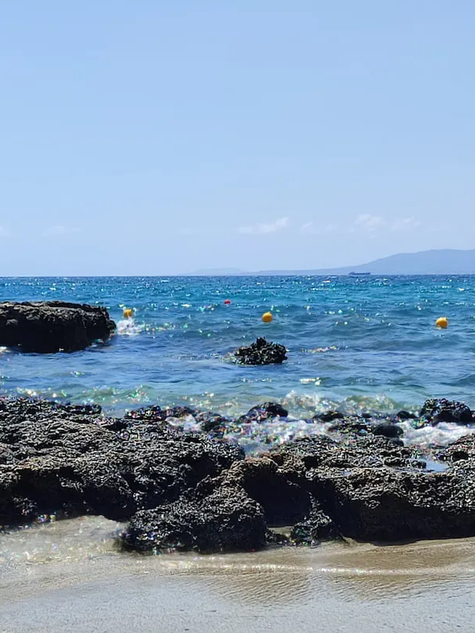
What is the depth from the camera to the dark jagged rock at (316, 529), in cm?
549.6
